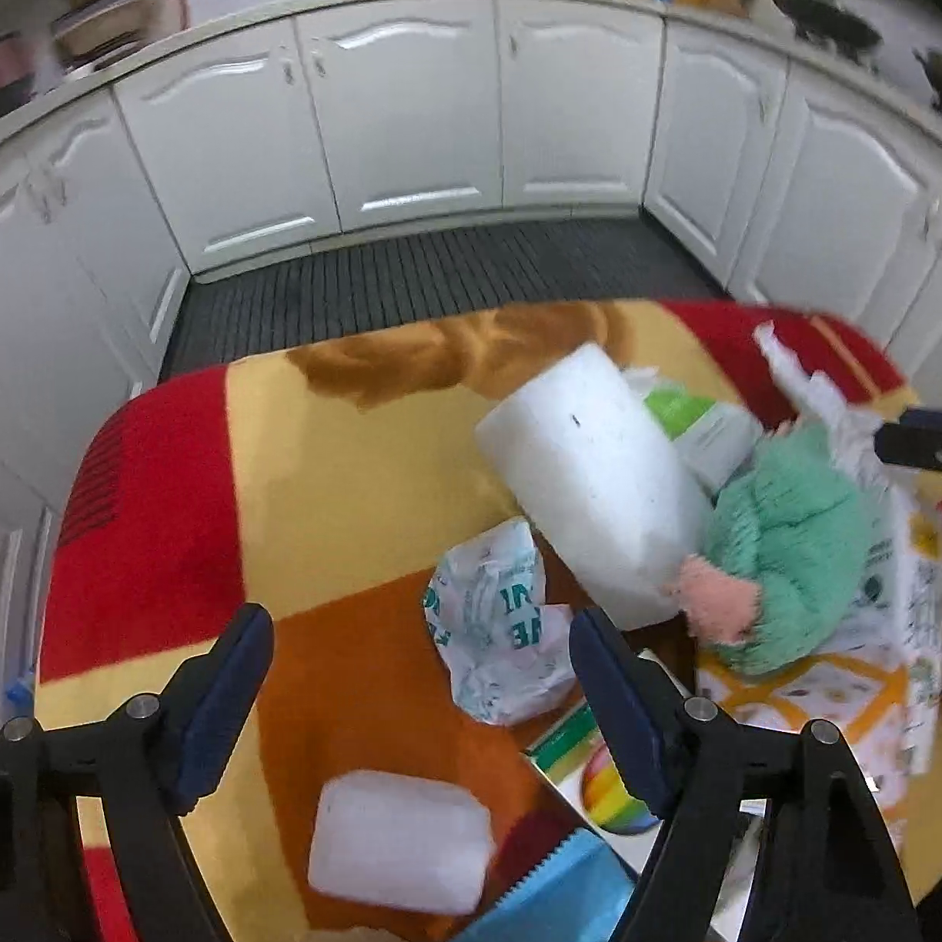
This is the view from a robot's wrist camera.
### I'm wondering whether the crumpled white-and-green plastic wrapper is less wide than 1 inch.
No

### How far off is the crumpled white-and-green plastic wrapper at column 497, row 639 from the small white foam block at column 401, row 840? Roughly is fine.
3 inches

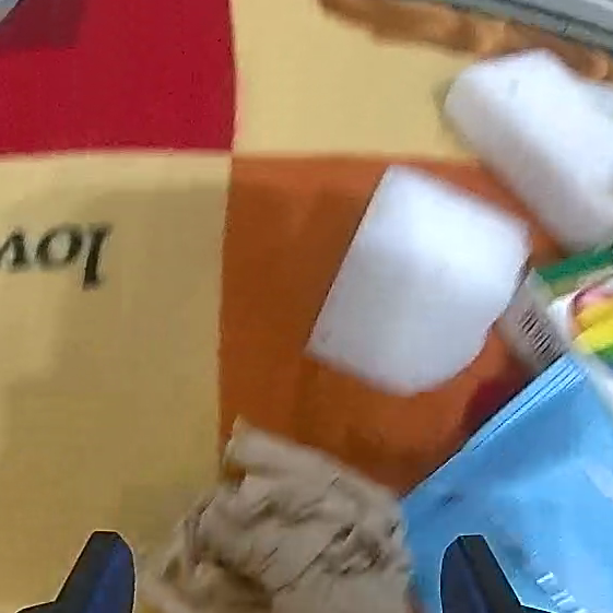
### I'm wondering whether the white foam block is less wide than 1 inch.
No

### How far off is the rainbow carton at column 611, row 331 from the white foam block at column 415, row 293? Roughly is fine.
3 inches

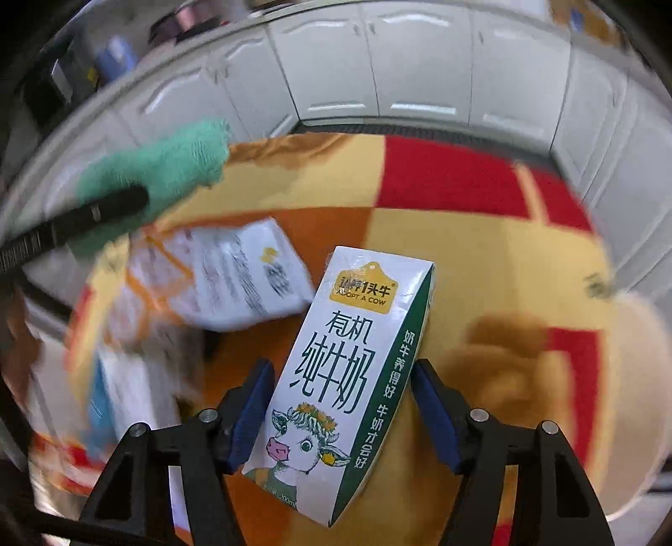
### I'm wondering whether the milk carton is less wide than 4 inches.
Yes

